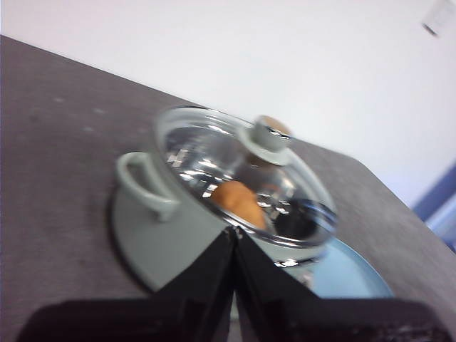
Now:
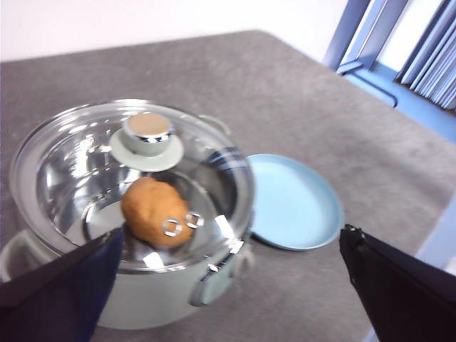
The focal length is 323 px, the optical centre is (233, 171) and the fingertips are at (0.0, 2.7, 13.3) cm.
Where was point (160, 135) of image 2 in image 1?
[285, 134]
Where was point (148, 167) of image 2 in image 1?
[261, 154]
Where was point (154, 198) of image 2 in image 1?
[242, 196]
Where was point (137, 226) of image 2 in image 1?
[222, 205]
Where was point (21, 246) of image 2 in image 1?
[135, 164]
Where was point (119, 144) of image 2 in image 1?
[245, 132]
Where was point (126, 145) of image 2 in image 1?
[252, 133]
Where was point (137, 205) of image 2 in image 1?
[226, 194]
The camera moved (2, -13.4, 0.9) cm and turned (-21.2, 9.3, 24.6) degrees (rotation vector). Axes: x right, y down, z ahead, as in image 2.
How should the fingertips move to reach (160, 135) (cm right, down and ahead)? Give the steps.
Same point in image 1: (285, 134)
Lens distortion: small
Corrected for the turn = (285, 134) rotated by (21.2, -9.3, -24.6) degrees = (186, -4)
Disparity in y = -4 − 135 = -139 px
Pixels from centre = -4 − 171 = -175 px
Depth = (focal length × move down − pixels from centre × move ahead) ÷ disparity = (323 × (-13.4) − (-175) × 0.9) ÷ (-139) = (-4328.2 − (-157.5)) ÷ (-139) = -4170.7 ÷ (-139) = 30.0 cm
Right of the camera = (x − centre x) × depth ÷ focal length = (160 − 233) × 30.0 ÷ 323 = -6.8 cm
Down from the camera = (y − centre y) × depth ÷ focal length = (135 − 171) × 30.0 ÷ 323 = -3.3 cm
Offset = (right, down, depth) − fingertips = (-6.8, -3.3, 30.0) − (0.0, 2.7, 13.3) = (-6.8, -6.0, 16.7) cm
Would closing now pinch that exact spot? no
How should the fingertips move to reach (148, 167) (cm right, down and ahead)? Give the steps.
Same point in image 1: (261, 154)
Lens distortion: small
Corrected for the turn = (261, 154) rotated by (21.2, -9.3, -24.6) degrees = (172, 30)
Disparity in y = 30 − 167 = -137 px
Pixels from centre = 30 − 171 = -141 px
Depth = (focal length × move down − pixels from centre × move ahead) ÷ disparity = (323 × (-13.4) − (-141) × 0.9) ÷ (-137) = (-4328.2 − (-126.9)) ÷ (-137) = -4201.3 ÷ (-137) = 30.7 cm
Right of the camera = (x − centre x) × depth ÷ focal length = (148 − 233) × 30.7 ÷ 323 = -8.1 cm
Down from the camera = (y − centre y) × depth ÷ focal length = (167 − 171) × 30.7 ÷ 323 = -0.4 cm
Offset = (right, down, depth) − fingertips = (-8.1, -0.4, 30.7) − (0.0, 2.7, 13.3) = (-8.1, -3.1, 17.4) cm
Would closing now pinch that exact spot? no
